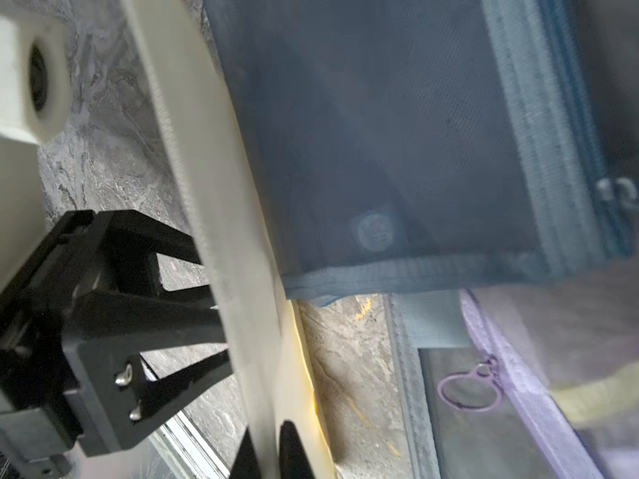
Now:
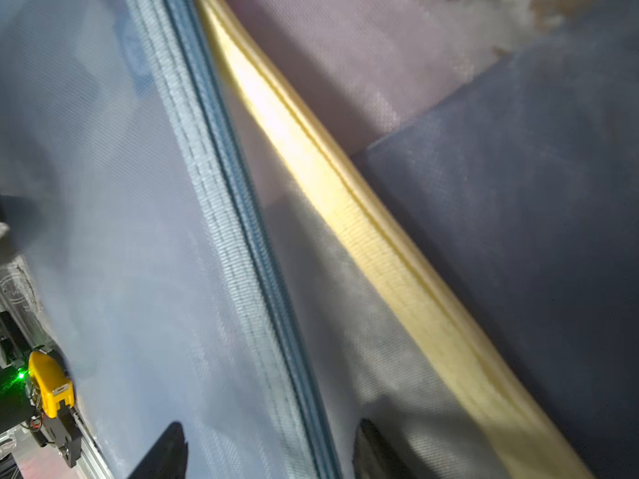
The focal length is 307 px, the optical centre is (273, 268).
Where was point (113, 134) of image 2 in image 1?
out of view
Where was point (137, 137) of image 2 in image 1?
out of view
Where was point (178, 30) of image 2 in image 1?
out of view
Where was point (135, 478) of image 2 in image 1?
on the gripper
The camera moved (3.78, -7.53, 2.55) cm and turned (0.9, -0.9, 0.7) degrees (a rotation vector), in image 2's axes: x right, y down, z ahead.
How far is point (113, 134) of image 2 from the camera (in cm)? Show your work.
In image 1: out of view, so can't triangulate
Depth ≈ 10.3 cm
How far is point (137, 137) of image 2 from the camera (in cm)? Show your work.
In image 1: out of view, so can't triangulate
Depth ≈ 9.6 cm
